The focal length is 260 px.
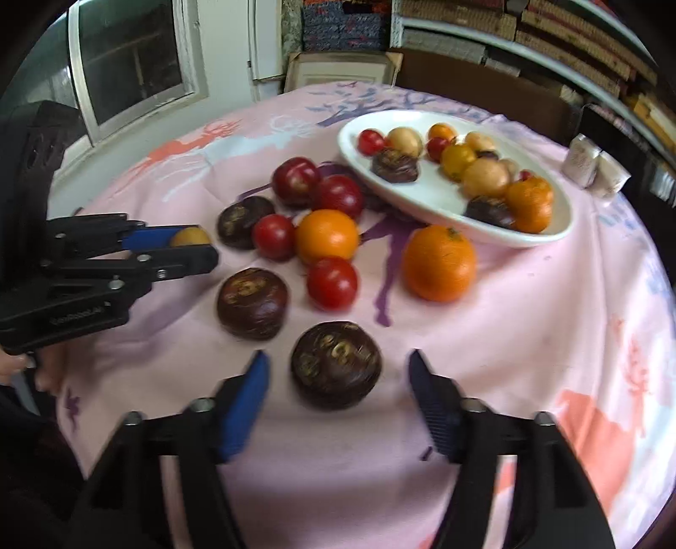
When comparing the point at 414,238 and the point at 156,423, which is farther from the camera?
the point at 414,238

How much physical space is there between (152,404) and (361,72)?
143.1cm

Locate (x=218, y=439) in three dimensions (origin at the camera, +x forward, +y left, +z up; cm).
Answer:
(6.1, 3.6, -4.5)

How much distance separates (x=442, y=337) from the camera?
0.14 m

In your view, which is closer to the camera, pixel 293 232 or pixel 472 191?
pixel 293 232

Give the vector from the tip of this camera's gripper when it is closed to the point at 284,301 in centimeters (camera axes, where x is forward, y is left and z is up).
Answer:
(0.4, 3.0, 2.9)

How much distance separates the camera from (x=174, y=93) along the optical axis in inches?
31.96

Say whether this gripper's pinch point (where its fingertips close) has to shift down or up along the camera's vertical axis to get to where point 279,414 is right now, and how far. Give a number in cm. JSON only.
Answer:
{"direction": "down", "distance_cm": 2.3}

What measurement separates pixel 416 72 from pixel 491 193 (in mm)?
1181

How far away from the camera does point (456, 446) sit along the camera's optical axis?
61mm

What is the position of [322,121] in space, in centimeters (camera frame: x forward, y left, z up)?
(34.0, 2.7, 25.4)

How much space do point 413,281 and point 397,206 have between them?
0.07 meters

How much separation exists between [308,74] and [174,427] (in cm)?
158.9

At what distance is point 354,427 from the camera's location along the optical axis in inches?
4.10

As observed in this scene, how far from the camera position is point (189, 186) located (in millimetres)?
230

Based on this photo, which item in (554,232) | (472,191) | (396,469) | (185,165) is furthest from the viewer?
(185,165)

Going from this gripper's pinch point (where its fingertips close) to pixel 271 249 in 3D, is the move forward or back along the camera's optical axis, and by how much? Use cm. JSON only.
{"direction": "forward", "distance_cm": 2.7}

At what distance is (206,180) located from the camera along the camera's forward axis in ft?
0.78

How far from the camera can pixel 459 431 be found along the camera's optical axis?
6.6 cm

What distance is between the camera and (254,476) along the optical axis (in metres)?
0.09

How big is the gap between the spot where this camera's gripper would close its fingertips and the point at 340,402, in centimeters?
2.9

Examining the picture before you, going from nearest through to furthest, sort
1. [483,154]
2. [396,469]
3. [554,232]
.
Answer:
[396,469]
[554,232]
[483,154]

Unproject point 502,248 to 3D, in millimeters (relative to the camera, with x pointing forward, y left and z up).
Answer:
(179, -132, 31)

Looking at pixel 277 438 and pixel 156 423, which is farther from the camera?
pixel 277 438

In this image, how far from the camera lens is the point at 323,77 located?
3.460 feet

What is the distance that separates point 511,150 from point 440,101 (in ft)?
1.13

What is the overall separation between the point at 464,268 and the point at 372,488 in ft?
0.39
